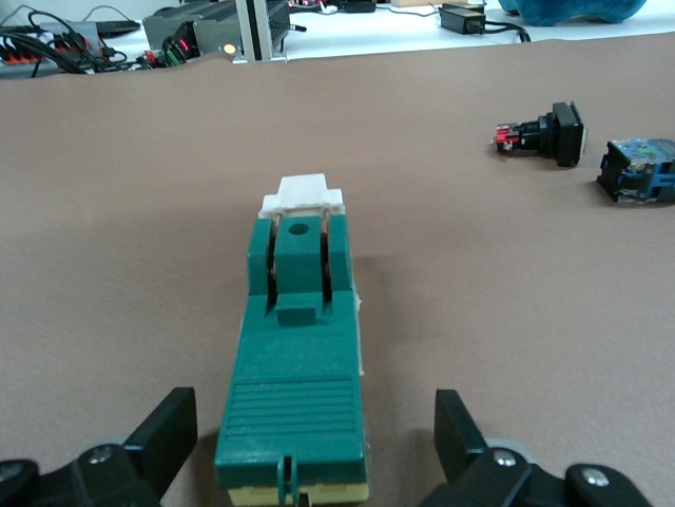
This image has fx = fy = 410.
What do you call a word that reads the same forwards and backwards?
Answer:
A palindrome
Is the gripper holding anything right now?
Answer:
No, it's holding nothing.
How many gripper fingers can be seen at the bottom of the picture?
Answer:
Two black gripper fingers are visible.
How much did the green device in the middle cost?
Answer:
The photo doesn't show what the green device cost, so I can't tell.
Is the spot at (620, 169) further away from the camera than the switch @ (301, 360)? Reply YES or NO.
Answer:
YES
